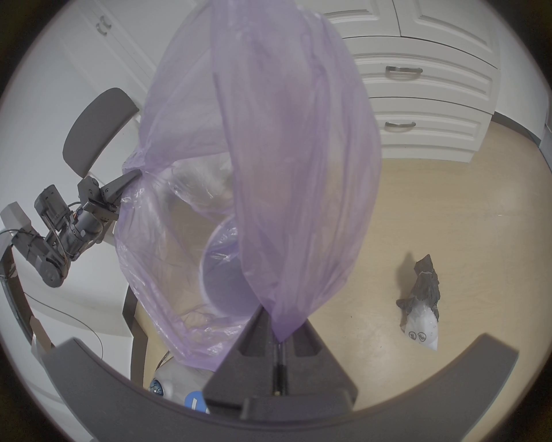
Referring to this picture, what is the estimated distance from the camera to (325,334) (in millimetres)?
333

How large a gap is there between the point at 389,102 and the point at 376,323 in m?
0.628

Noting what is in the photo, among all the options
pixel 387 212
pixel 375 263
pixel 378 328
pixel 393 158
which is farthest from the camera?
pixel 393 158

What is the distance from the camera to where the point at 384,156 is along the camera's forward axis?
19.44 inches

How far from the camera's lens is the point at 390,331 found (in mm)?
268

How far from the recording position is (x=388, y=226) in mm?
398

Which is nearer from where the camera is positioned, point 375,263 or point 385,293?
point 385,293

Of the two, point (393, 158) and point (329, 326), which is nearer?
point (329, 326)

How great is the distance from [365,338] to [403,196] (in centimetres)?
45.9

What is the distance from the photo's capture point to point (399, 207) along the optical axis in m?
0.404

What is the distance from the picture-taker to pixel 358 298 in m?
0.346

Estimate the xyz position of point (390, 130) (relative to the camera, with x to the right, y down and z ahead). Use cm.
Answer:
(39.4, -31.1, 38.4)

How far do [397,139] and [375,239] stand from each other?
374 mm

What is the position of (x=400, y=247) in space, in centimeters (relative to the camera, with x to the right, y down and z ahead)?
(36.6, 7.5, 35.6)

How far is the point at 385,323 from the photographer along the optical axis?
0.284 m

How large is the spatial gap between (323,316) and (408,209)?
430 mm

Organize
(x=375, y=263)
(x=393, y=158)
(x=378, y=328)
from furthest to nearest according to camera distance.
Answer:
1. (x=393, y=158)
2. (x=375, y=263)
3. (x=378, y=328)

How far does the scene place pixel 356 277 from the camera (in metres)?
0.374

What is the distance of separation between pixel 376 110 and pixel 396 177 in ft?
0.822

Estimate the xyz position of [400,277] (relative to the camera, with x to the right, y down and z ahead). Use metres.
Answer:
(0.345, 0.153, 0.320)

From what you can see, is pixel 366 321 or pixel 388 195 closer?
pixel 366 321

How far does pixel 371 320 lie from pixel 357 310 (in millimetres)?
50

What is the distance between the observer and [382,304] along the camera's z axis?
31.2 cm
